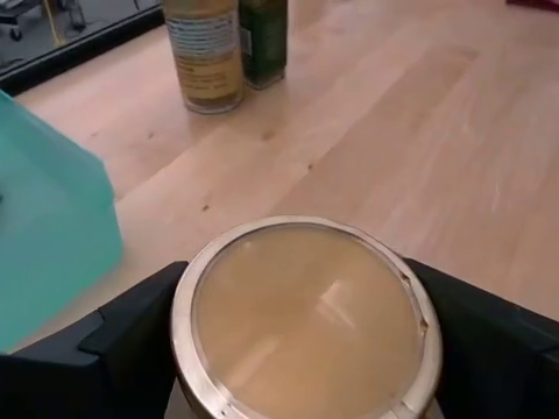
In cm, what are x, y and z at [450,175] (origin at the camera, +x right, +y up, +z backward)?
(12.5, 2.5, -28.7)

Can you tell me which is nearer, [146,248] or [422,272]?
[422,272]

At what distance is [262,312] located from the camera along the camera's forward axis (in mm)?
84

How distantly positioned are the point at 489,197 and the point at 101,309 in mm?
271

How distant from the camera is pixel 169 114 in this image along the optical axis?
13.44 inches

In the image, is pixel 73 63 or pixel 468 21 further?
pixel 468 21

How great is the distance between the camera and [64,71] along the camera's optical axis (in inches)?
15.60

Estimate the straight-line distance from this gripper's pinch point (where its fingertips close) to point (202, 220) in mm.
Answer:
157

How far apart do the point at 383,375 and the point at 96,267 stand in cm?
19.2

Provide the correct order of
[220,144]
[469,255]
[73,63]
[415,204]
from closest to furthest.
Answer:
[469,255]
[415,204]
[220,144]
[73,63]

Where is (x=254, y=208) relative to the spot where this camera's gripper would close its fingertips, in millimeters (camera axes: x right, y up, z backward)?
(-20, 21, -154)

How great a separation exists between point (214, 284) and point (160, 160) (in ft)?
0.765

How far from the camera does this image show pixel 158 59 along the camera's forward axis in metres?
0.411

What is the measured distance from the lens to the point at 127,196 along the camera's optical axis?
271 mm

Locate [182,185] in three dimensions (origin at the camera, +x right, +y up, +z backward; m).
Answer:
(-0.073, 0.018, -0.279)

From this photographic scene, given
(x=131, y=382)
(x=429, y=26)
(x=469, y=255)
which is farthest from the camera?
(x=429, y=26)

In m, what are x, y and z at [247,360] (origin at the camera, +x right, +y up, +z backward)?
(-0.007, -0.031, -0.077)

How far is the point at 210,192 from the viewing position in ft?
0.899

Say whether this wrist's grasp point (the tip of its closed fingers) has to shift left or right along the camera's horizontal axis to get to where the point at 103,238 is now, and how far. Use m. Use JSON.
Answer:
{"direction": "left", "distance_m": 0.104}

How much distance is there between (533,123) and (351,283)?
321 millimetres

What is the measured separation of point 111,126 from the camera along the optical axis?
329 millimetres

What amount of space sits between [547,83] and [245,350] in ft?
1.377

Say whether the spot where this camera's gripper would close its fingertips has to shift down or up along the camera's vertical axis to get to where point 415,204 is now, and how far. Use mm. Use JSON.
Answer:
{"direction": "up", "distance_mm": 24}

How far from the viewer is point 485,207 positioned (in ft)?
0.871

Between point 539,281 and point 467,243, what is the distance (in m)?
0.042

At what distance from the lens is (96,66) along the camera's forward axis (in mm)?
404
